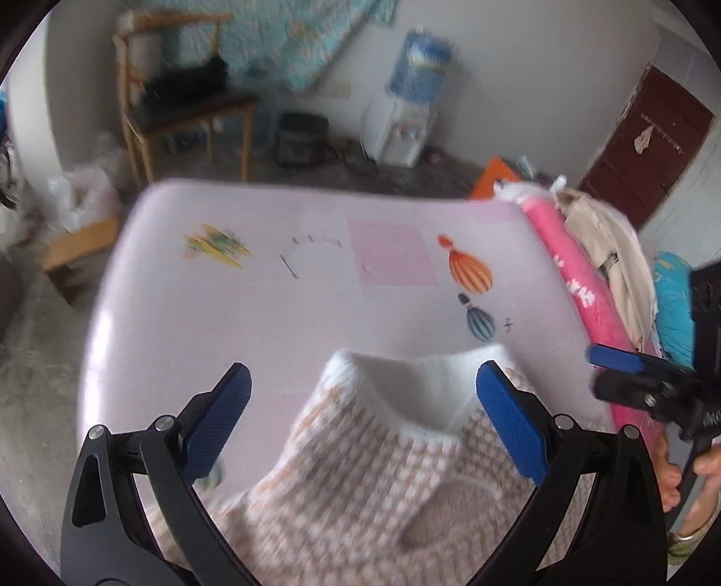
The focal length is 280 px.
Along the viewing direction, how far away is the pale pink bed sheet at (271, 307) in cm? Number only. 23.1
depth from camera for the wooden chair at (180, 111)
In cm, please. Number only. 51.3
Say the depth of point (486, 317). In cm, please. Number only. 28.9
